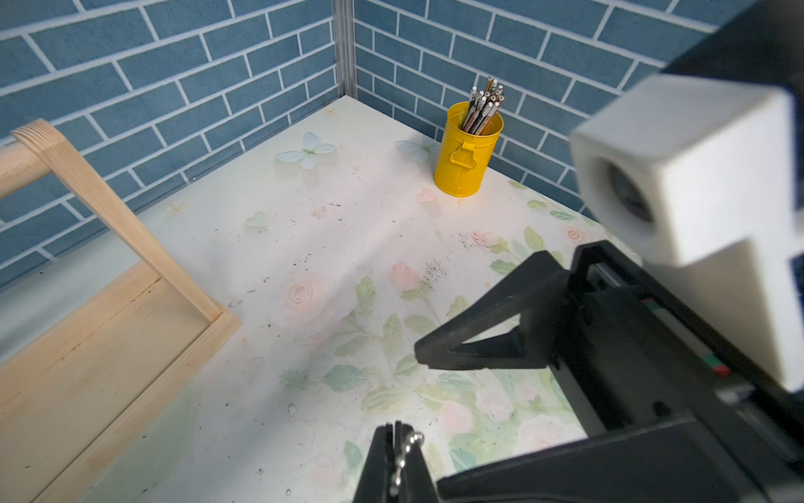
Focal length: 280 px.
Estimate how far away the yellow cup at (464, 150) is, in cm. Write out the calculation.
Actual size ≈ 8.5 cm
Opposite edges: (441, 142), (489, 159)
Size in the image = √((489 - 441)² + (159 - 142)²) = 51 px
Depth = focal length × actual size / size in the image = 280 × 8.5 / 51 = 46.7 cm
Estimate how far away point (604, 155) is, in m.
0.063
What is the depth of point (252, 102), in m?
0.545
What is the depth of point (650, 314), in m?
0.102
